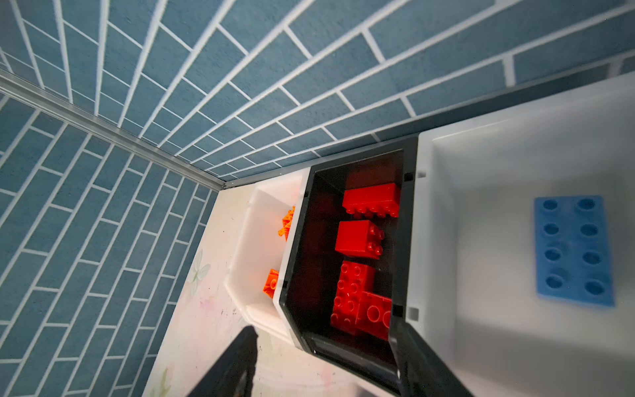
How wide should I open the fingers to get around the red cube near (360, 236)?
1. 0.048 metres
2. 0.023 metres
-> 1
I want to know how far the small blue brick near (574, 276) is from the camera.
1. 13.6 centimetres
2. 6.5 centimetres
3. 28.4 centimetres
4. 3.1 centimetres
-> 1
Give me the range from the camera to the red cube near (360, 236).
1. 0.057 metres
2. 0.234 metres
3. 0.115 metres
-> 2
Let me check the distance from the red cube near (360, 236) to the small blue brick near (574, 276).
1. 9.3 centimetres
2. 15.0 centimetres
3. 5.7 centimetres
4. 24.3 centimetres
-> 2
